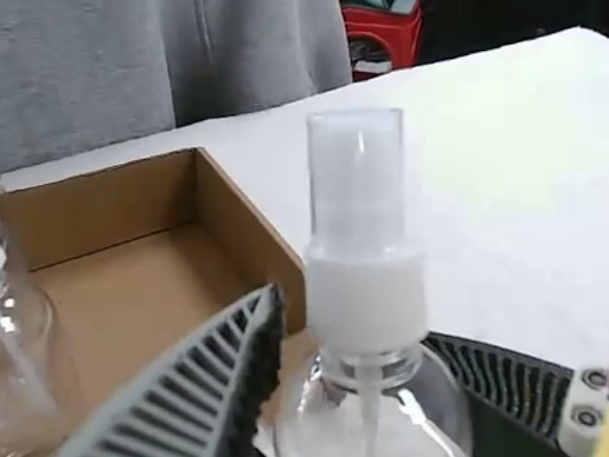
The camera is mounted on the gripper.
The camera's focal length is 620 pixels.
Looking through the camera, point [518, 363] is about 5.7 inches away.
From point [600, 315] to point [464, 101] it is 10.2 inches.
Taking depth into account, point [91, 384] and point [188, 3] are 11.5 inches apart.
